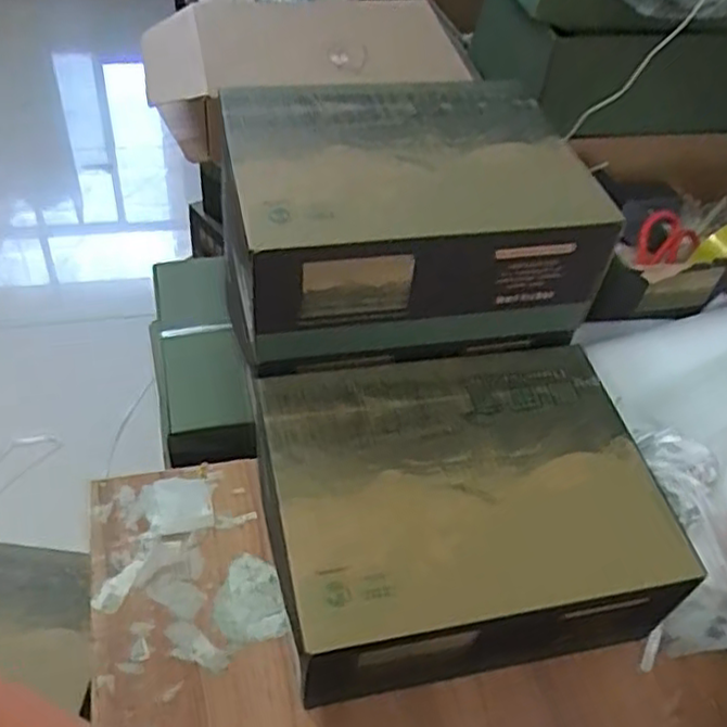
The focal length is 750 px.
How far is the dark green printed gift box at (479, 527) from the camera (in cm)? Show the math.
Opposite edges: (270, 547), (649, 468)
Physical size ~ 35.3 cm
Size in pixels = sqrt((649 - 270)**2 + (547 - 468)**2) = 387 px
Depth = focal length * physical size / size in pixels = 750 * 35.3 / 387 = 68.4 cm
